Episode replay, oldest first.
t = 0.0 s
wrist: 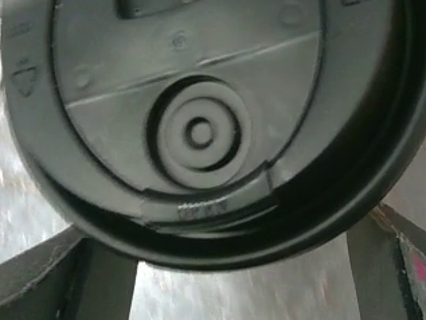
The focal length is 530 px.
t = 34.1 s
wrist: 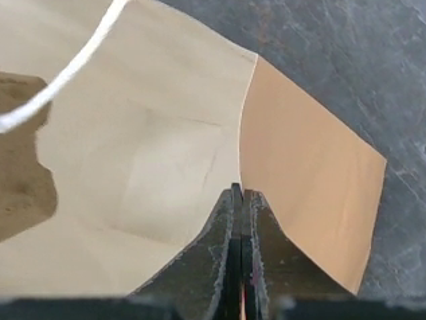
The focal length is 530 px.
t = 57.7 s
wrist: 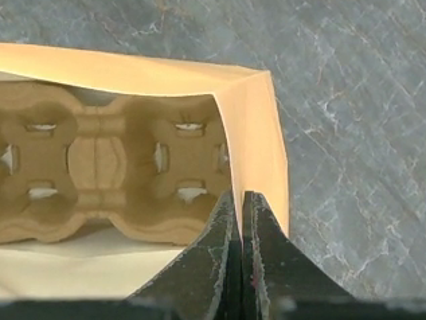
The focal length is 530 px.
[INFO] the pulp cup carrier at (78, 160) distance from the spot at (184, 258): 11 inches
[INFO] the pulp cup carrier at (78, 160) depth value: 14 inches
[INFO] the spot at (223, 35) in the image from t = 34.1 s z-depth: 19 inches
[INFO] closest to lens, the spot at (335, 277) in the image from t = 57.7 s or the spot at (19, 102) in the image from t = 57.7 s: The spot at (19, 102) in the image from t = 57.7 s
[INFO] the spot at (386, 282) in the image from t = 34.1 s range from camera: 18 inches
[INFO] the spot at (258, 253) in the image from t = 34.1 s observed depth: 4 inches
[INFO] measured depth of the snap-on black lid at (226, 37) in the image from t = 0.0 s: 3 inches
